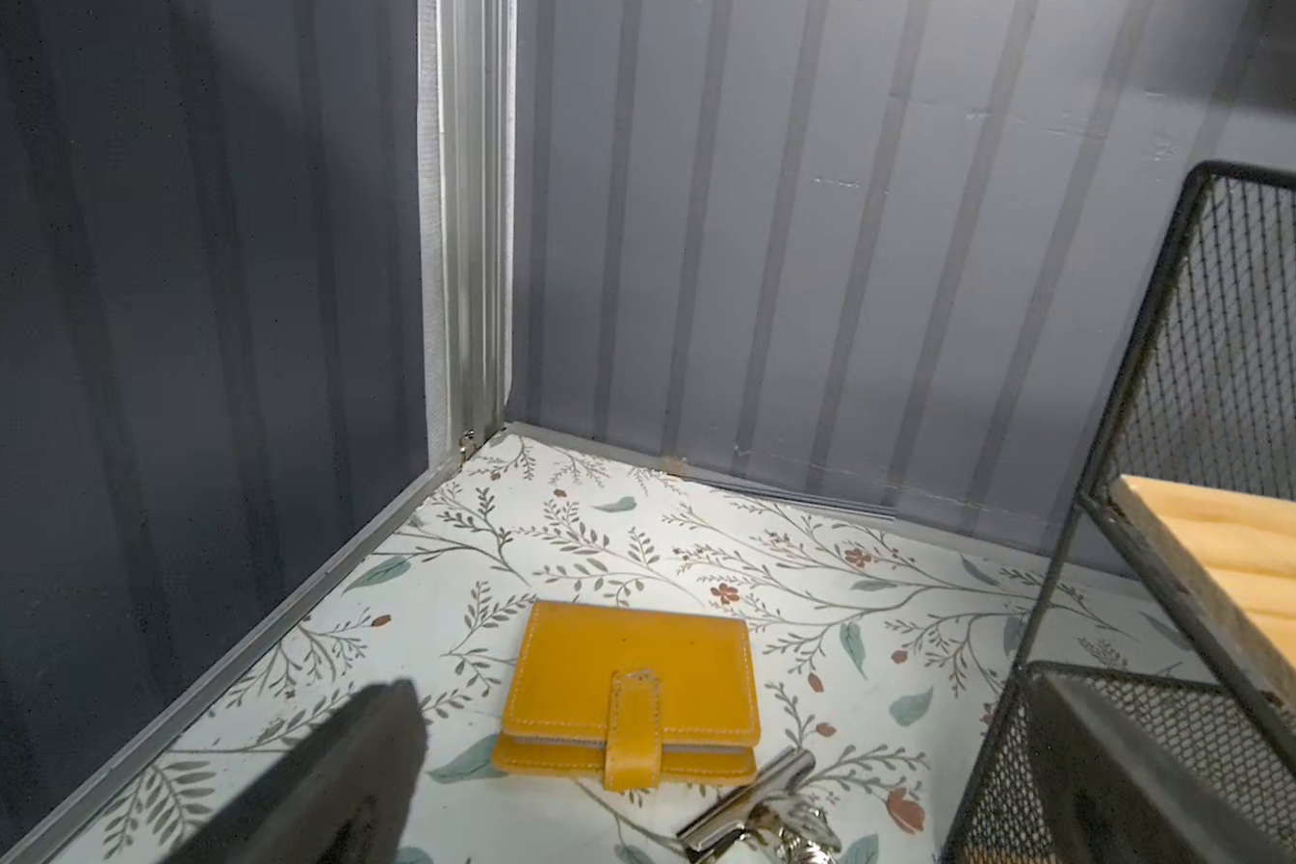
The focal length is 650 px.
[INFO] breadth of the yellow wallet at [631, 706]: 0.10 metres
